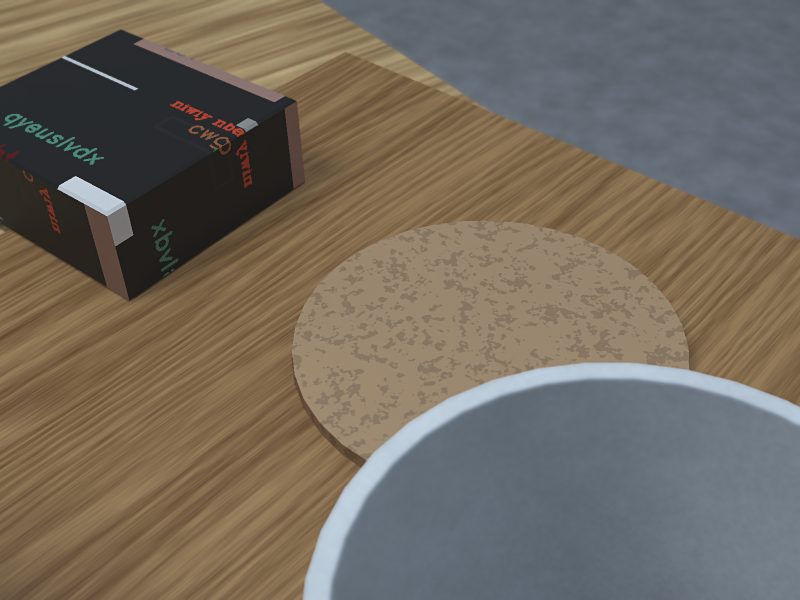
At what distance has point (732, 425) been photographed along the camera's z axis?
0.454 ft

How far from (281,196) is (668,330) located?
12.7 centimetres

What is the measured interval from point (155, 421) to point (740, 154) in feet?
5.454

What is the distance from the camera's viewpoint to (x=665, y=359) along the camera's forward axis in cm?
25.8

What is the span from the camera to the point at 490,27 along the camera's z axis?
2.142m

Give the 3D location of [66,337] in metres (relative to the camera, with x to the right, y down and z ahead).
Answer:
(-0.090, 0.010, 0.276)

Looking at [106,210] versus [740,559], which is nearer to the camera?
[740,559]

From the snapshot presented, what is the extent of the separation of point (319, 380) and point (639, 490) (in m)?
0.119

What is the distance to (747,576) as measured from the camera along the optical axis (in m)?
0.148

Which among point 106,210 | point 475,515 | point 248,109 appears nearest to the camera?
point 475,515

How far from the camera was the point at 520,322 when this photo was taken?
270 millimetres

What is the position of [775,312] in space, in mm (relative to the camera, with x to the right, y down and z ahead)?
(102, 3, 276)

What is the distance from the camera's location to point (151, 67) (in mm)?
325

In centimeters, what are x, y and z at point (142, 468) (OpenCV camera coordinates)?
(-6.1, 4.0, 24.0)

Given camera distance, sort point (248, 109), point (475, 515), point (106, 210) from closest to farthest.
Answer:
point (475, 515) → point (106, 210) → point (248, 109)

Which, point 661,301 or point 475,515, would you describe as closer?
point 475,515

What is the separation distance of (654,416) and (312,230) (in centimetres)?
18.2

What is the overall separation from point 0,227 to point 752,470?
0.829ft

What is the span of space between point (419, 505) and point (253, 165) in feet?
0.611

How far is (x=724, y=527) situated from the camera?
147 millimetres

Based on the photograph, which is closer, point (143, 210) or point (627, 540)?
point (627, 540)

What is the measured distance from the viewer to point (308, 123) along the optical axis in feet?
1.168

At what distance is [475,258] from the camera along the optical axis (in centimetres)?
29.0
